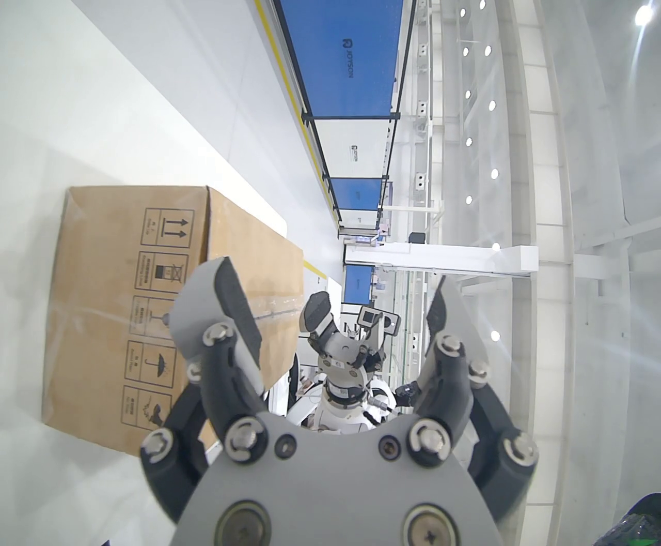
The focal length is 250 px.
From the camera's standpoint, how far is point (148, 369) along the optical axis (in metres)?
0.197

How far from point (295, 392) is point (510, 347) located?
480.9 centimetres

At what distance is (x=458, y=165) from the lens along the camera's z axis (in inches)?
248.65

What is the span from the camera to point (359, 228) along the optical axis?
6237mm

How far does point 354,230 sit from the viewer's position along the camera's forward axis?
6.294 metres

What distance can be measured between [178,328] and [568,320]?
591.4 centimetres

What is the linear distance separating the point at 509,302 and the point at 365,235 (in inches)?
139.22

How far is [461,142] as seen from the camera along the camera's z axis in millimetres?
6228

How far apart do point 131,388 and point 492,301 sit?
21.464 ft

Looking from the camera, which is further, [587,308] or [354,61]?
[587,308]

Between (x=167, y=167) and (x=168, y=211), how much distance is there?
0.651 ft

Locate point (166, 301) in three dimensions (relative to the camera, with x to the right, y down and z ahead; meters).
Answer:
(-0.143, 0.024, 0.201)

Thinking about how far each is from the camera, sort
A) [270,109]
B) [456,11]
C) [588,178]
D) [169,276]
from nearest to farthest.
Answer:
[169,276]
[270,109]
[588,178]
[456,11]

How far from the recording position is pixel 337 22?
5.971 ft

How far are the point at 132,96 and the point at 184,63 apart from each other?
1220 mm

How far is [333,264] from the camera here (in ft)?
19.296

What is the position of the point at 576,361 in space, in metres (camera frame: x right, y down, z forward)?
(4.260, 1.593, 4.127)

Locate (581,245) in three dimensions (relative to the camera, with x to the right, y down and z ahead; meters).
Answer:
(4.272, -0.480, 4.091)

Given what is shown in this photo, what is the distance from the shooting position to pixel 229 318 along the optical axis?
94 millimetres

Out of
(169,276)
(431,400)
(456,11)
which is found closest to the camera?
(431,400)

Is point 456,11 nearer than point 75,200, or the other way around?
point 75,200

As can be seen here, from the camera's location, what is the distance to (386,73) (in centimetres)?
219.6

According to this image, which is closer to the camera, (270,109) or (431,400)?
(431,400)
